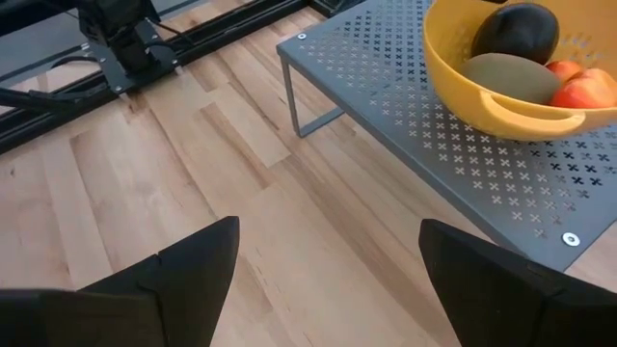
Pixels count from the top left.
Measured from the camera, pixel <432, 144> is 0.251 metres away.
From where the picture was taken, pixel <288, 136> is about 0.474 metres away.
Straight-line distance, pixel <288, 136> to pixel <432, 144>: 0.259 metres.
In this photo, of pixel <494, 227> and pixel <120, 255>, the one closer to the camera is pixel <494, 227>.
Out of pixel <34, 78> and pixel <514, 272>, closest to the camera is pixel <514, 272>.
